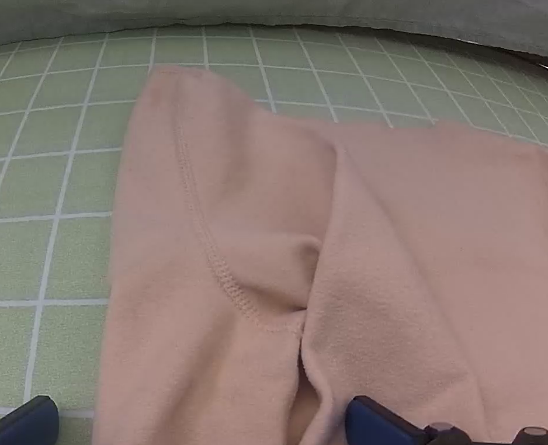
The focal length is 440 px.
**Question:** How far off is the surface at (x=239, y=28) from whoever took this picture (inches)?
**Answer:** 13.6 inches

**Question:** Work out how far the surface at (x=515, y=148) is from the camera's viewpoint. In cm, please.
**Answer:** 30.0 centimeters

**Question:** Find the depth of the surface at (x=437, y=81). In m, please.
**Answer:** 0.345 meters

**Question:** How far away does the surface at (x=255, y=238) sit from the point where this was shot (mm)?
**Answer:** 160 millimeters

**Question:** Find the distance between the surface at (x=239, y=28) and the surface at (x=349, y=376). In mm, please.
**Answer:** 304 millimeters

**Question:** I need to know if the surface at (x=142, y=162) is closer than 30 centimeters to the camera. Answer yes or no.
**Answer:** Yes

